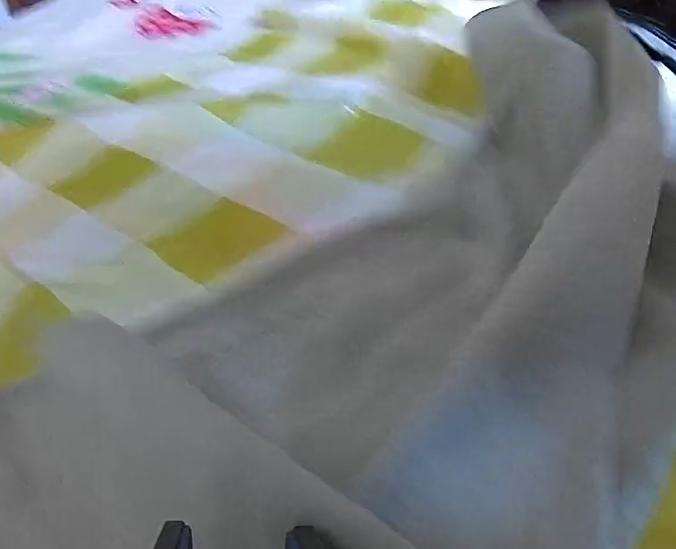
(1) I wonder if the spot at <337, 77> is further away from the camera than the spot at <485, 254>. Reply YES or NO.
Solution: YES
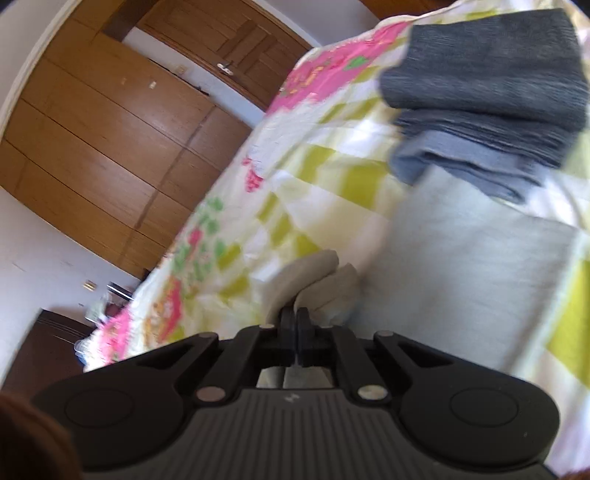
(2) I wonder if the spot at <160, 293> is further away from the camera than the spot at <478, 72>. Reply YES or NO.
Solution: YES
